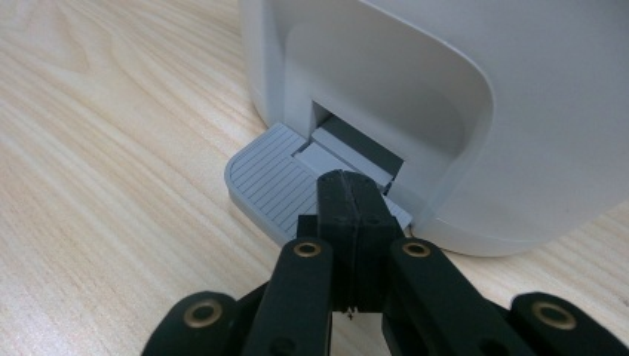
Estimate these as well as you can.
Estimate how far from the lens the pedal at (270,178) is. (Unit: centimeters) around 12.2 cm
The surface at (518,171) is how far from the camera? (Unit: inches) around 3.1 in
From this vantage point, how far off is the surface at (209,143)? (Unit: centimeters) around 14.5 cm
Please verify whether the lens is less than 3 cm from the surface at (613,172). no
